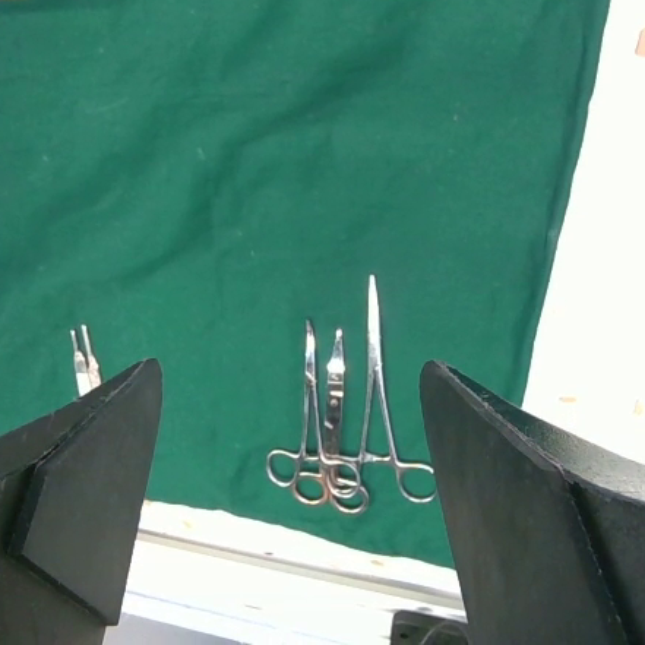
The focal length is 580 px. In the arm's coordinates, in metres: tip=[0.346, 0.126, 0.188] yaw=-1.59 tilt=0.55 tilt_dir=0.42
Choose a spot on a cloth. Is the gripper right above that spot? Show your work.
Cloth: pixel (174, 151)
Going straight down, the gripper lands at: (377, 218)
Error right in the picture ≈ -0.113 m
Error up in the picture ≈ 0.032 m
Picture right, in the arm's axes = (cos(yaw), sin(yaw)) = (cos(-1.59), sin(-1.59)) = (-0.019, -1.000)
Picture up, in the arm's axes = (-sin(yaw), cos(yaw)) = (1.000, -0.019)
Move = error right · picture right + error up · picture up = -0.113 · (-0.019, -1.000) + 0.032 · (1.000, -0.019) = (0.034, 0.112) m
Target = tip + move = (0.346, 0.126) + (0.034, 0.112) = (0.380, 0.238) m
Distance to move = √(0.034² + 0.112²) = 0.117 m
Lined up (within 0.02 m)? 0.117 ≥ 0.02, so no
